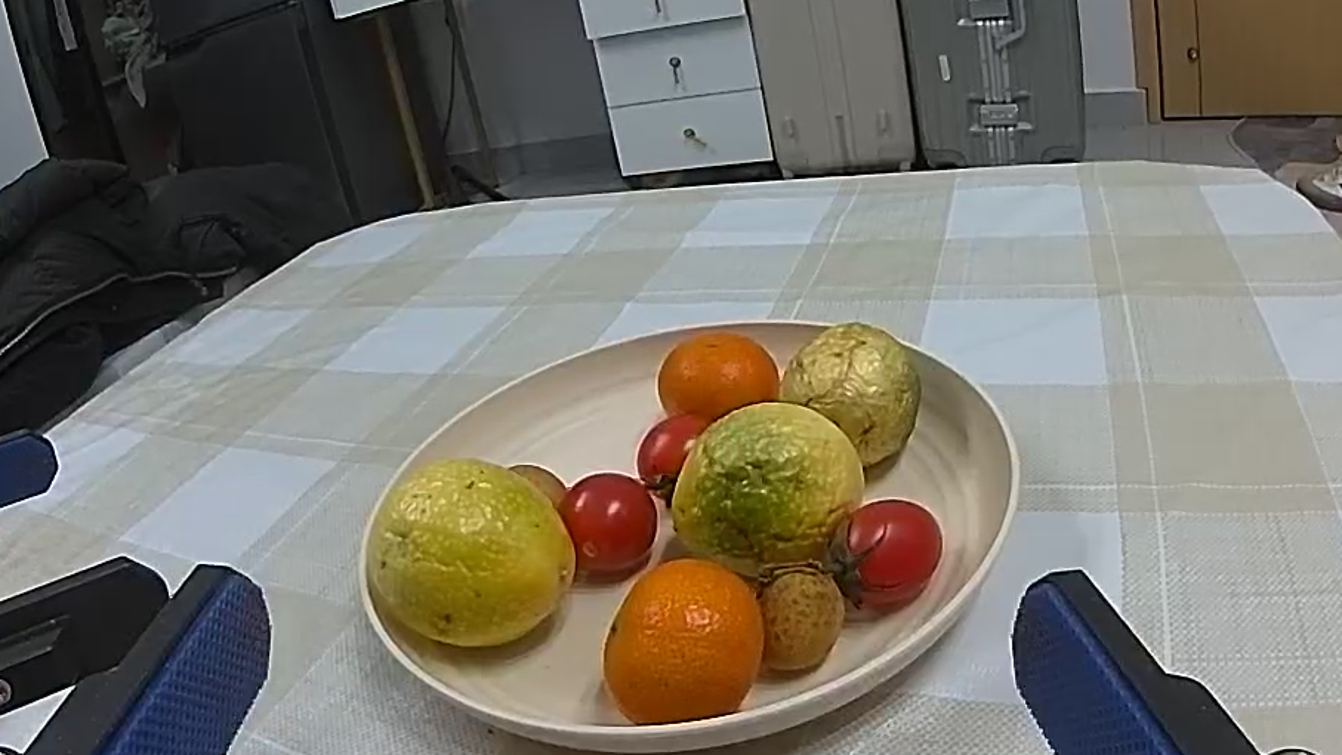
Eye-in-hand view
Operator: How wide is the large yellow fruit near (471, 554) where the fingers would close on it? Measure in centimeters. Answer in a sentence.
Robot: Measured across, the large yellow fruit near (471, 554) comes to 5.6 cm.
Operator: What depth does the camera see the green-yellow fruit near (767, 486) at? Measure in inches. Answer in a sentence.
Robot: The green-yellow fruit near (767, 486) appears at a camera distance of 8.9 in.
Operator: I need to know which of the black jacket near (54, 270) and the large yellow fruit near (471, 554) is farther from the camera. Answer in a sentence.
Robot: When the black jacket near (54, 270) and the large yellow fruit near (471, 554) are compared by camera distance, the farther is the black jacket.
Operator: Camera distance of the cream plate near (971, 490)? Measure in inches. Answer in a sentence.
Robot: The distance from the camera to the cream plate near (971, 490) is 10.0 in.
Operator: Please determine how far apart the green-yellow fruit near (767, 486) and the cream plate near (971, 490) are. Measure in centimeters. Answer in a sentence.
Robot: The straight-line distance between the green-yellow fruit near (767, 486) and the cream plate near (971, 490) is 7.3 cm.
